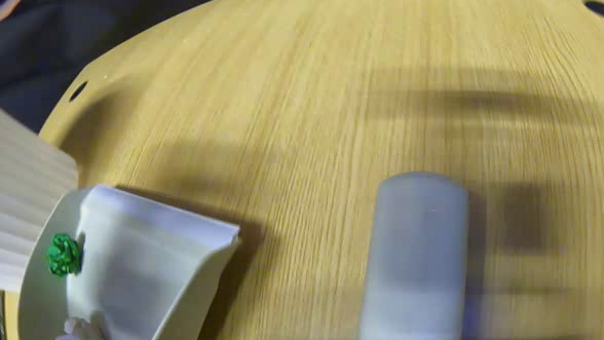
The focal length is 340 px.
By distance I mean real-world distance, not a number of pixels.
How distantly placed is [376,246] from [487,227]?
0.065 meters

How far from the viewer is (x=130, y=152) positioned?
10.98 inches

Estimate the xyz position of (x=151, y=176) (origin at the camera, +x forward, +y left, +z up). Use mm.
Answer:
(248, 117, 3)

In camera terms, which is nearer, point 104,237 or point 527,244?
point 527,244

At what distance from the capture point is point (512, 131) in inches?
6.26

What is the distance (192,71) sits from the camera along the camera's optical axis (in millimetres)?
309

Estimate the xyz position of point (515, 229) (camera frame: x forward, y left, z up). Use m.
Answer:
(0.131, -0.097, -0.026)

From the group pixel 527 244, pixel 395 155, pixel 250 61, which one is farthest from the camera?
pixel 250 61

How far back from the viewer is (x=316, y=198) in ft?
0.583

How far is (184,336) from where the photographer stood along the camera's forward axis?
0.151 m

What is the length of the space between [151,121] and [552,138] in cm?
30.4

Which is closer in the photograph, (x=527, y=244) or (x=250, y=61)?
(x=527, y=244)

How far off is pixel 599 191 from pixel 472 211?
72mm

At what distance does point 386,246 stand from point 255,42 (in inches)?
10.17

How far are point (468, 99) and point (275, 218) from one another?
0.440 feet

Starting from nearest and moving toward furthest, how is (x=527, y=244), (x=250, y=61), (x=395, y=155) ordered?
(x=527, y=244), (x=395, y=155), (x=250, y=61)

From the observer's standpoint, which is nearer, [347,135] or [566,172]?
[566,172]

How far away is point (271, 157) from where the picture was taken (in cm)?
20.5

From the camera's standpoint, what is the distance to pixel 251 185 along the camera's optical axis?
7.88 inches

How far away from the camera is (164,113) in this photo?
0.939 ft

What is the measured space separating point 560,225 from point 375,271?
0.321 feet

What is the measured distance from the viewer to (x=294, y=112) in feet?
0.717

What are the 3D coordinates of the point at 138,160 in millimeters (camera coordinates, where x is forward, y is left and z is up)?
(267, 139, 19)
